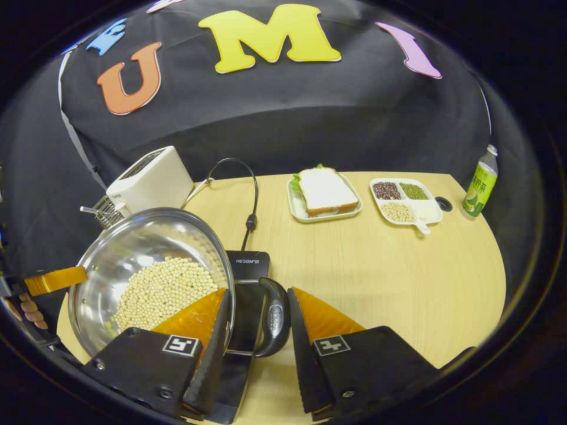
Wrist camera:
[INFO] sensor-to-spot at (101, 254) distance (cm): 19
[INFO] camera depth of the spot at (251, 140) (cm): 53
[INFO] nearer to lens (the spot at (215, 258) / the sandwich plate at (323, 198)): spot at (215, 258)
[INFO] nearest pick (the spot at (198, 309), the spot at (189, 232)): spot at (198, 309)
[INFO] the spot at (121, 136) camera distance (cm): 44
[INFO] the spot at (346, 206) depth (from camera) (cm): 36
